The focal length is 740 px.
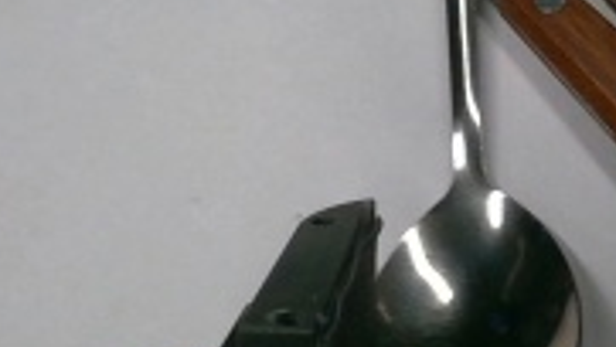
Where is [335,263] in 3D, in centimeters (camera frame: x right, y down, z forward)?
(0.3, 0.9, 7.8)

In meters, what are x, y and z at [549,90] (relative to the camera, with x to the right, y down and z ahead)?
(0.046, -0.016, 0.137)

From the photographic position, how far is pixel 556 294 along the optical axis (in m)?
0.093

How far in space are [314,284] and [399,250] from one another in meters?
0.034

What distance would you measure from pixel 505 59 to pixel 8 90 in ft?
0.371

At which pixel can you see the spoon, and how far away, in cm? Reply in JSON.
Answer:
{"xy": [471, 307], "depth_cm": 9.4}

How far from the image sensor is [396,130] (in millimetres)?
144

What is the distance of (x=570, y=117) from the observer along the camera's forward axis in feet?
0.437

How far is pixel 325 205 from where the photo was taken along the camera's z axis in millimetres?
141

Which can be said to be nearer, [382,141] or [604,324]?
[604,324]

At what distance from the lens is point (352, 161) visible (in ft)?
0.472

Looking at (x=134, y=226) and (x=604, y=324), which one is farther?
(x=134, y=226)

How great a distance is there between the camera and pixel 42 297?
151 mm

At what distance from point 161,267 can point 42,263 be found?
0.084 ft

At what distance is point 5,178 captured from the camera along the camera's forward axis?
0.558 feet

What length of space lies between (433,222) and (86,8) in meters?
0.119

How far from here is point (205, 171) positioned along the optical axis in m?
0.154
